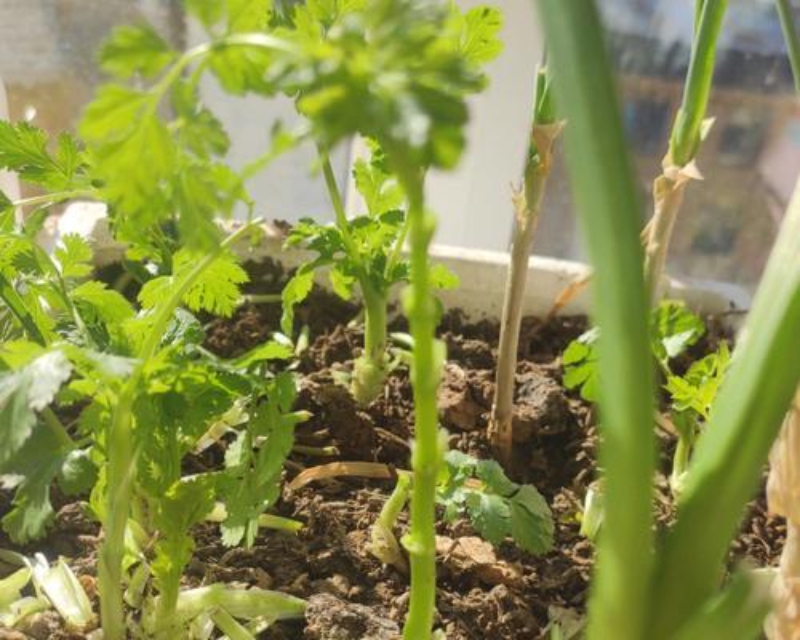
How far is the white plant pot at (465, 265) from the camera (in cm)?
45.6
